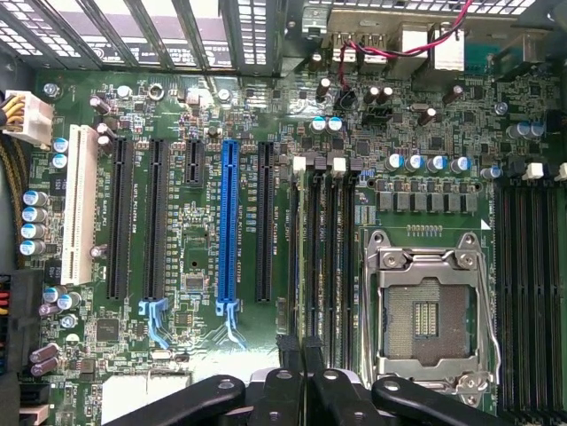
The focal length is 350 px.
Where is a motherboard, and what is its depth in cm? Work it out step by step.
Position in the image: (221, 215)
Edge pixels: (24, 248), (495, 244)
Span in pixels = sqrt((495 - 24)^2 + (248 - 244)^2) = 471 px
Real span: about 27.4 cm
Depth = focal length * real span / span in pixels = 350 * 27.4 / 471 = 20.4 cm
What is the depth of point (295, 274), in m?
0.204
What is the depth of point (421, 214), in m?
0.211
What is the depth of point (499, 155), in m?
0.217
